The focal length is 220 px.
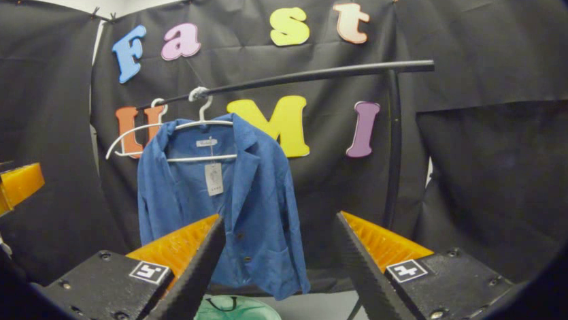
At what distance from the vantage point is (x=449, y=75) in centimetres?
61.8

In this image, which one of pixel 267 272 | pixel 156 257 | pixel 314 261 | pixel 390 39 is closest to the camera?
pixel 156 257

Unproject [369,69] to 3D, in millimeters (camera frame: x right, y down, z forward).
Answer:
(120, -138, 258)

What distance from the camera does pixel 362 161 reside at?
0.977m

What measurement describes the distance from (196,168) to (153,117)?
62.1 centimetres

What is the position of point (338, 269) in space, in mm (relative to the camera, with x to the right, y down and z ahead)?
(339, 796, 1183)

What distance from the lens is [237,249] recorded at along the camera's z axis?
58.8 cm

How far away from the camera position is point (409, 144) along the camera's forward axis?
905mm

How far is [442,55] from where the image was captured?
2.052 ft

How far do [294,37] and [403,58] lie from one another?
22.57 inches

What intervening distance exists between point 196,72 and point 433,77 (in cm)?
108.1

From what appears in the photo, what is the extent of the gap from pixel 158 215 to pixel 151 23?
1.125m

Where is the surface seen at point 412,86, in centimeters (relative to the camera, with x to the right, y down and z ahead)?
(63.1, -38.1, 86.4)

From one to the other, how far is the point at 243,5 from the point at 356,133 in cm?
93.7

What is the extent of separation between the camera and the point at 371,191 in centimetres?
101.5

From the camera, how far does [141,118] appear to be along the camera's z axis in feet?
2.965

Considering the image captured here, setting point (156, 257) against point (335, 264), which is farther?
point (335, 264)

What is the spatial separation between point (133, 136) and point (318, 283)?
4.700ft

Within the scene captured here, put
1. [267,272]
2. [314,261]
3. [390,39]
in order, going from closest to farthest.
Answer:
[267,272] < [390,39] < [314,261]

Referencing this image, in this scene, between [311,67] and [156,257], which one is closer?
[156,257]

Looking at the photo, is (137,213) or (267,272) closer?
(267,272)

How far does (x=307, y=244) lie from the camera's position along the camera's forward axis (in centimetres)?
110.0

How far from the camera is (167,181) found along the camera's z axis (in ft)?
1.472
